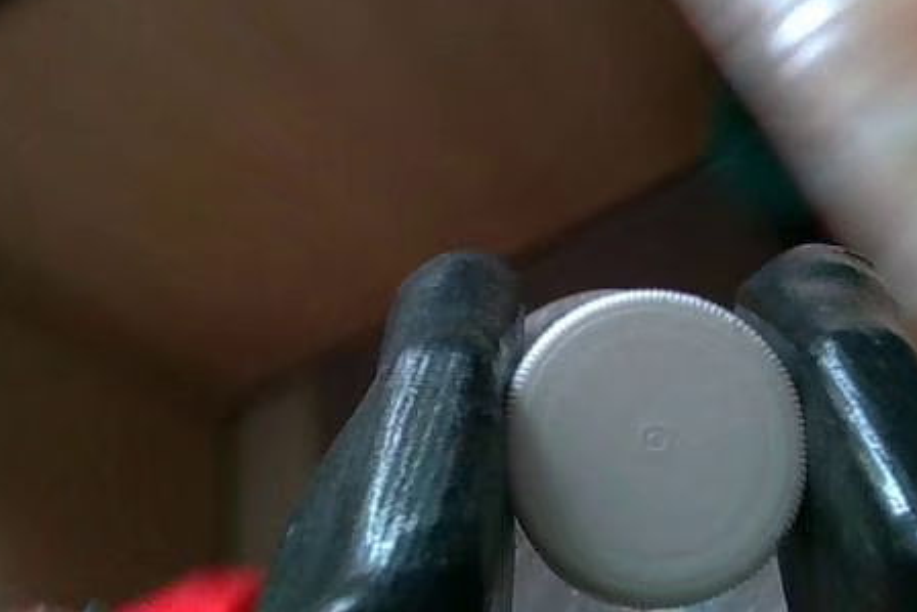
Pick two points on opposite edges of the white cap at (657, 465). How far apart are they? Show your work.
Actual span ≈ 2.8 cm
Edge pixels: (657, 291), (657, 604)
Apparent span = 604 - 291 = 313 px
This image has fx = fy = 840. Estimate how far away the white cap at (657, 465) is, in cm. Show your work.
Distance from the camera = focal length * actual span / apparent span = 840 * 2.8 / 313 = 7.5 cm
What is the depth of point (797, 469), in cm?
7.4
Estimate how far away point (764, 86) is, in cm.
31.0
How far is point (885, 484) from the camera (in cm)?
6.1
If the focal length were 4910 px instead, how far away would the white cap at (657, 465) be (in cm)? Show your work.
Distance from the camera = focal length * actual span / apparent span = 4910 * 2.8 / 313 = 43.9 cm
